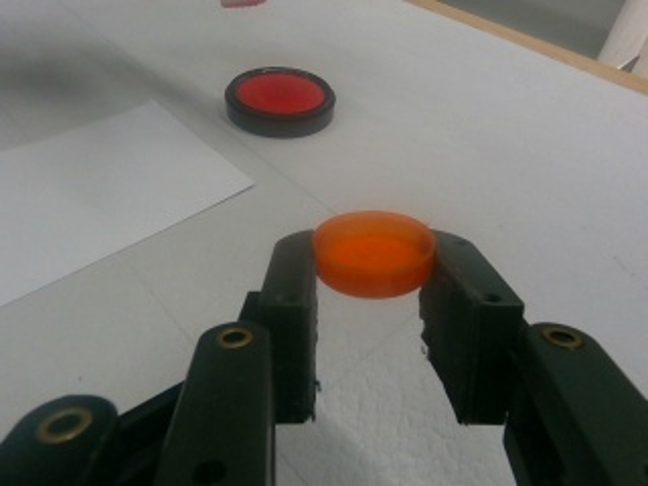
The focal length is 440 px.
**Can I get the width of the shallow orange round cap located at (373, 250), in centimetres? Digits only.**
2.3

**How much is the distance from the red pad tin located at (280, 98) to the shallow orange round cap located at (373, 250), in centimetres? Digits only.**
21.0

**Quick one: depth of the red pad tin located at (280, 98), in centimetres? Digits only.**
27.1

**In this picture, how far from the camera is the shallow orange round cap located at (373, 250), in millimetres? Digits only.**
86

